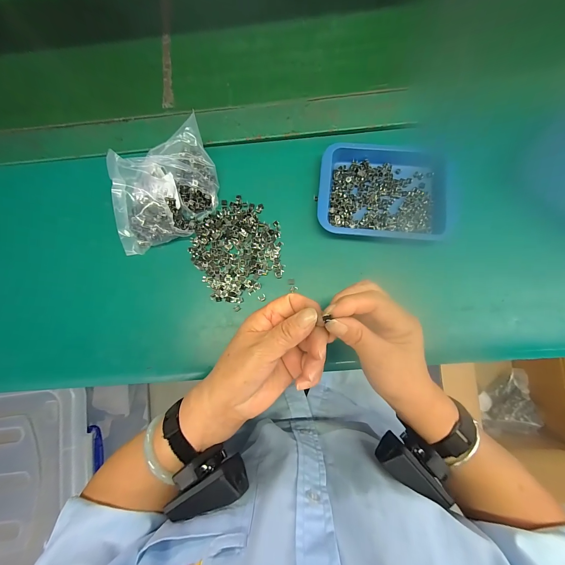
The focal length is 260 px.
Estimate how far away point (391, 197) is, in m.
0.315
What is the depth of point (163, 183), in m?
0.276
